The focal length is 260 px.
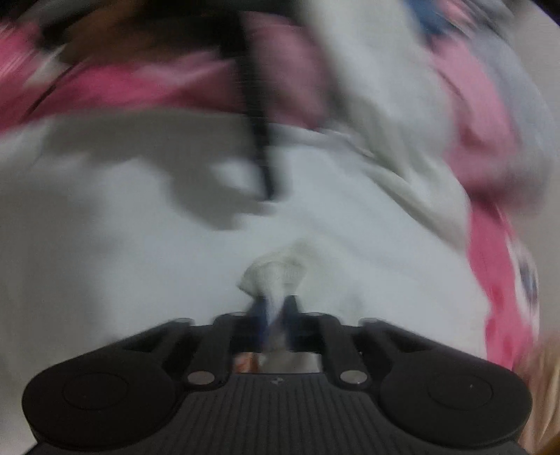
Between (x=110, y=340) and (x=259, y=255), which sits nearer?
(x=110, y=340)

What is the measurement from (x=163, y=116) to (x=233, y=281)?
6.12 inches

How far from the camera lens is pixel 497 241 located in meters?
0.357

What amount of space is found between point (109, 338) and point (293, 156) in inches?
7.89

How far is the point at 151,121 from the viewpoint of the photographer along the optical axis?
18.6cm

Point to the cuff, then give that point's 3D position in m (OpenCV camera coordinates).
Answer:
(277, 273), at (-0.001, 0.019, 0.155)

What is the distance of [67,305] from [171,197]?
10.1 cm

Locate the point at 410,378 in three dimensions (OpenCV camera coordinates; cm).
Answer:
(3.3, 3.5, 5.3)

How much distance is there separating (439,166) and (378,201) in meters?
0.094

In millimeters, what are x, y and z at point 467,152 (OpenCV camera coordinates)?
(248, -117, 264)

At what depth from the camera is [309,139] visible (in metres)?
0.227

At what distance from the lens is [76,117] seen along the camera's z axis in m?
0.158

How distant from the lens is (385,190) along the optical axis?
0.828 feet

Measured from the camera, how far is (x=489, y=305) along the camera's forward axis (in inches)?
9.54

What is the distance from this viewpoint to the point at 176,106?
0.675 ft

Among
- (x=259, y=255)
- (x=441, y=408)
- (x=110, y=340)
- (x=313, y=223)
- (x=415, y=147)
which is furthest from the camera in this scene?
(x=415, y=147)

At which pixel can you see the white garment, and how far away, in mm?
[140,245], 147 mm

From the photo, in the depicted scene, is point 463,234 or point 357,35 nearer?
point 357,35

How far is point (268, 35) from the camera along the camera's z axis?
7.37 inches
